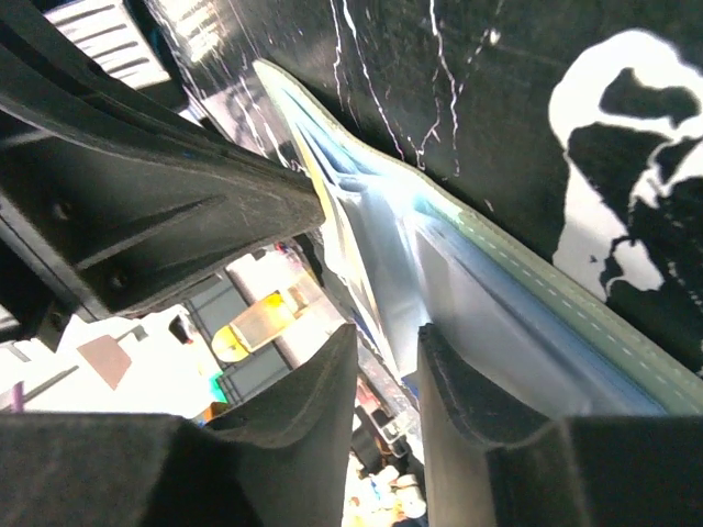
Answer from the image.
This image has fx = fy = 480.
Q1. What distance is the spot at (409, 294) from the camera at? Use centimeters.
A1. 13.7

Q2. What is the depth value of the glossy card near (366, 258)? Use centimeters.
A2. 14.0

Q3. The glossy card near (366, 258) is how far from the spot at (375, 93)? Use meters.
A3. 0.052

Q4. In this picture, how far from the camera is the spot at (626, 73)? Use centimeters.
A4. 4.6

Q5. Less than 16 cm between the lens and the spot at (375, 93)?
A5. yes

